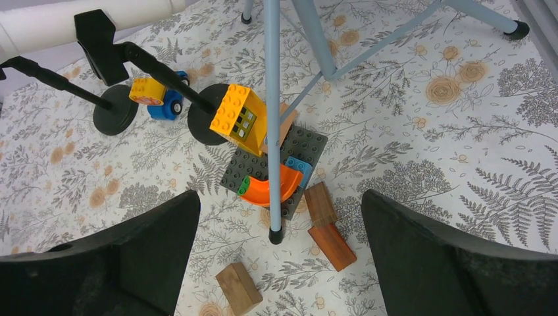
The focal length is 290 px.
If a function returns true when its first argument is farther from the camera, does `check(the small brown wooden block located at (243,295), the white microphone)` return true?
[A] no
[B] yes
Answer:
[B]
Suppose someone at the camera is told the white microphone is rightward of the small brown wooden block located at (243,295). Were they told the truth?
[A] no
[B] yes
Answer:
[A]
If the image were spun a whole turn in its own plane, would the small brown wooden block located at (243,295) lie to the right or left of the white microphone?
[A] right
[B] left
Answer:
[A]
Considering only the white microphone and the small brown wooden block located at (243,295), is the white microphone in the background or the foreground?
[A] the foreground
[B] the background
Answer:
[A]
